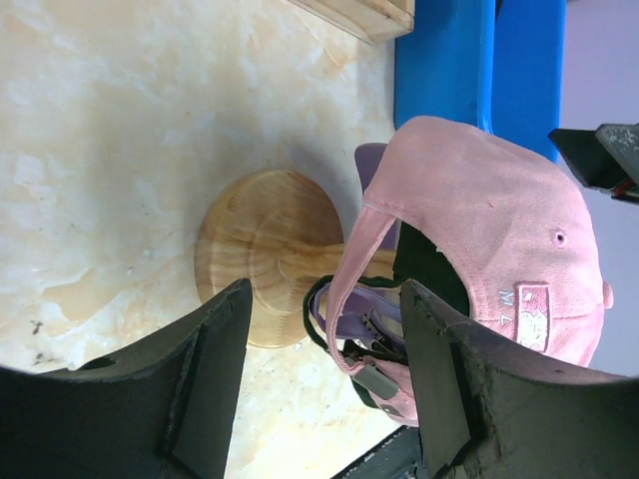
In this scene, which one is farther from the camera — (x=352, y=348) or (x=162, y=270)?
(x=162, y=270)

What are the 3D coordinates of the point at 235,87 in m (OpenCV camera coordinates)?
(-0.072, -0.122, 0.311)

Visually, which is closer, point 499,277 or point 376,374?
point 499,277

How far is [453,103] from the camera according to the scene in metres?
0.414

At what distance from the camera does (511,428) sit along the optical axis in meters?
0.061

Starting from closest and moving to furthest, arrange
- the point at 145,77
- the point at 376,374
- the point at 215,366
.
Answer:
the point at 215,366
the point at 376,374
the point at 145,77

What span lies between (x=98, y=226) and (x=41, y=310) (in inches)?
2.27

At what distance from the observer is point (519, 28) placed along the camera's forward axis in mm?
606

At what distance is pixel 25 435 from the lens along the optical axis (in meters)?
0.044

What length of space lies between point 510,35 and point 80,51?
2.043ft

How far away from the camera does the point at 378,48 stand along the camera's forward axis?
0.450 m

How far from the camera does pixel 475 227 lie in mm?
167

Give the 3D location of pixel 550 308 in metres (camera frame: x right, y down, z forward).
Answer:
(0.094, 0.029, 0.161)

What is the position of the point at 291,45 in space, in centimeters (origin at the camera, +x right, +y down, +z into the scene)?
(-3.0, -17.7, 35.2)

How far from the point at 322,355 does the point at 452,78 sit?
0.322 m

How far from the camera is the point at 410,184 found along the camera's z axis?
0.591 feet

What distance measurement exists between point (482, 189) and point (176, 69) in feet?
0.739

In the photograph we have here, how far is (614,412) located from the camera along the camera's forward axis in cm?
4.3

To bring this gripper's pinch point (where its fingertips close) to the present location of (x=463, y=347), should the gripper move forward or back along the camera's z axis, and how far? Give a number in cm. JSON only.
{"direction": "back", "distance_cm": 6.6}

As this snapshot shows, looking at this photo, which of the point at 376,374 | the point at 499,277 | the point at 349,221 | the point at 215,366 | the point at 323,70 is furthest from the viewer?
the point at 349,221

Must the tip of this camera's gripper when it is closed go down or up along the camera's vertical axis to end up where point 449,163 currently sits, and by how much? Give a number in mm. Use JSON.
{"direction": "up", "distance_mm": 55}

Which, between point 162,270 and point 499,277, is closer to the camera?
point 499,277

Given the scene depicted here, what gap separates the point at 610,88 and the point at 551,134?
430 mm

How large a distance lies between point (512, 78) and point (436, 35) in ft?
0.866

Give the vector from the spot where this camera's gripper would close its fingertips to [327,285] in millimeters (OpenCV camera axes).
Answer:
(1, 4, 47)

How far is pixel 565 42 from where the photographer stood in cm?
76.3

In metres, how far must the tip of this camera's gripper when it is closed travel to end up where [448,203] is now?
0.069
